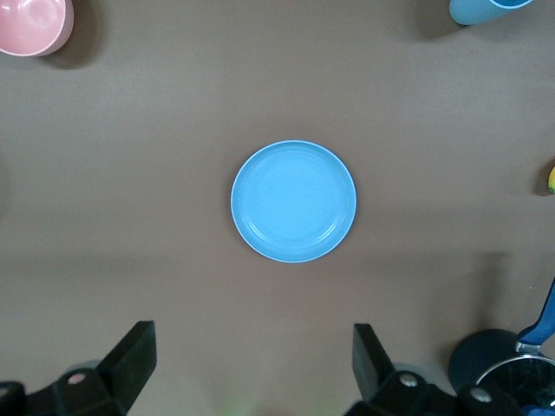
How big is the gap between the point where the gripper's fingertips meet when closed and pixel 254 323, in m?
0.464

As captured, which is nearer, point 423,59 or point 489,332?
point 423,59

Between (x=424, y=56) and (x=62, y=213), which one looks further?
(x=62, y=213)

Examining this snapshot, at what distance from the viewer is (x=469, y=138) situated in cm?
53.0

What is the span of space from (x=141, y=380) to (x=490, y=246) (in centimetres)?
60.0

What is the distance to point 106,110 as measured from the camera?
0.527 meters

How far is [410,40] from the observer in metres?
0.500

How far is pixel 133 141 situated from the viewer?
0.537 m

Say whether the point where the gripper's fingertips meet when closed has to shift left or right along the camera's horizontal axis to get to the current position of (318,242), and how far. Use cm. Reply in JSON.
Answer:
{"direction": "right", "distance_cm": 7.5}

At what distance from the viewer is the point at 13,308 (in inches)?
23.74

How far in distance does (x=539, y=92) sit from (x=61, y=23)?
73.4 cm

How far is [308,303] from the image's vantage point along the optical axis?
594 millimetres

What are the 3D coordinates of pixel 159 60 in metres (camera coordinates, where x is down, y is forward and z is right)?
(-0.229, 0.510, -0.185)

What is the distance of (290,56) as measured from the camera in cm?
50.7

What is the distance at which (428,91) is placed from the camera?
515 mm

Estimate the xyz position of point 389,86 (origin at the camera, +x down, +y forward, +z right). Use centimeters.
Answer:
(-19.0, 51.5, 17.0)

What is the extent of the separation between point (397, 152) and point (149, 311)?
1.668ft

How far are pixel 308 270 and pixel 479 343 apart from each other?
0.322 metres

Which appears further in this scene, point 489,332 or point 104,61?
point 489,332

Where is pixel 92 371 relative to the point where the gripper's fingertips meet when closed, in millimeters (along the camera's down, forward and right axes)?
(-6, -55, -51)

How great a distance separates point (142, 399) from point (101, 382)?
0.652 meters

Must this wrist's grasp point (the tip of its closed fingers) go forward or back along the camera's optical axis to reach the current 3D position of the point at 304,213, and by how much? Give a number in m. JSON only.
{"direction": "forward", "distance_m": 0.388}

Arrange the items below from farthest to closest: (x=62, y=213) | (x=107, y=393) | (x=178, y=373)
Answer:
(x=178, y=373) → (x=62, y=213) → (x=107, y=393)

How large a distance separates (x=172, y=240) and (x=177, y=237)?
0.037ft

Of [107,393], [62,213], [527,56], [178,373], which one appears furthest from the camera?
[178,373]

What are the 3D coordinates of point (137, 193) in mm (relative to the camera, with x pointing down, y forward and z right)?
(-26, 555, -236)

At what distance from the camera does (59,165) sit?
0.546m
